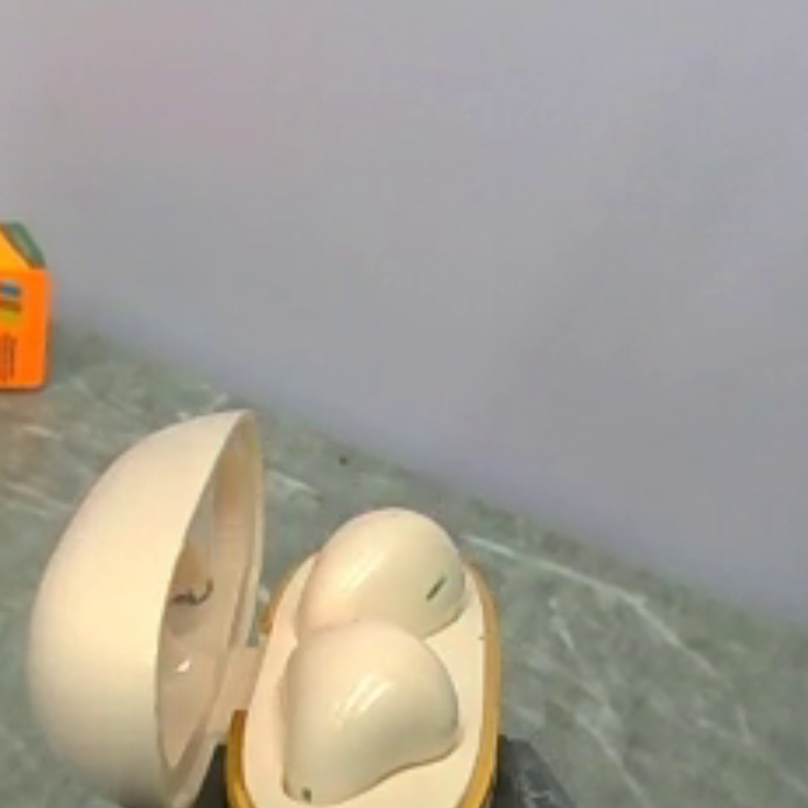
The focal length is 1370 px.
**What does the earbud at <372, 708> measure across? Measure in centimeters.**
1.5 cm

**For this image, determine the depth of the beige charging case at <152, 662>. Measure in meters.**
0.104 m

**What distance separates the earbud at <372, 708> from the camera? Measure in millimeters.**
113 mm

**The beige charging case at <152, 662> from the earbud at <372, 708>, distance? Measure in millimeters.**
19 mm

